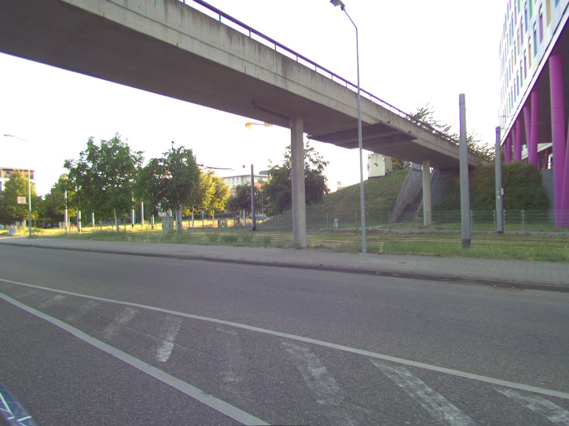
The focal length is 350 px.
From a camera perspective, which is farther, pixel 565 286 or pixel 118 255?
pixel 118 255

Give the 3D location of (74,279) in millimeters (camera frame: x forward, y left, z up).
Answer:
(8696, 5204, -1609)

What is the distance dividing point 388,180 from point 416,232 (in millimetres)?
20175

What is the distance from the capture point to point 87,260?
13.5m

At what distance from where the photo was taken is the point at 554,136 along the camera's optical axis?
24.9 m

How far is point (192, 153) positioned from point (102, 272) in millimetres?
13712

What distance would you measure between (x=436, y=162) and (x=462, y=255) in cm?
2441

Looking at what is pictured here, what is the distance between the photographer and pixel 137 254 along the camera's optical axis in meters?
15.4

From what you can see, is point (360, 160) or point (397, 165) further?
point (397, 165)

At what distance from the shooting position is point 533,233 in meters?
19.8

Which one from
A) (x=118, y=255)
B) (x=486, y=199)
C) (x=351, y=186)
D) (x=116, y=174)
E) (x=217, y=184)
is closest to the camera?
(x=118, y=255)

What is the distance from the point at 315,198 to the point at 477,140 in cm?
4352

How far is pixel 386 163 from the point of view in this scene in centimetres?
4566

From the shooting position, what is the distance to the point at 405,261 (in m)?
10.8

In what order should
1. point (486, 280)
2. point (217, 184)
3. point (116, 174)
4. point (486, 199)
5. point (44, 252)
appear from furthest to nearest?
1. point (217, 184)
2. point (486, 199)
3. point (116, 174)
4. point (44, 252)
5. point (486, 280)

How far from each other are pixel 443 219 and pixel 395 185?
968 cm

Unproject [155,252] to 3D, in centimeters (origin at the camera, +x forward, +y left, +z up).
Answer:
(1555, 568, -171)

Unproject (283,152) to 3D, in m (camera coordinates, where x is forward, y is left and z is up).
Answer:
(35.22, 0.07, 5.83)

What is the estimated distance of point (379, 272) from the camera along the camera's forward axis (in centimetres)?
949

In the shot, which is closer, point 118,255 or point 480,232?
point 118,255

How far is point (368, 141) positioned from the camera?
73.7 feet

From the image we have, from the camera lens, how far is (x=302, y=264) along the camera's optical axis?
10.9m

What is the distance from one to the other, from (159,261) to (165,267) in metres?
2.07
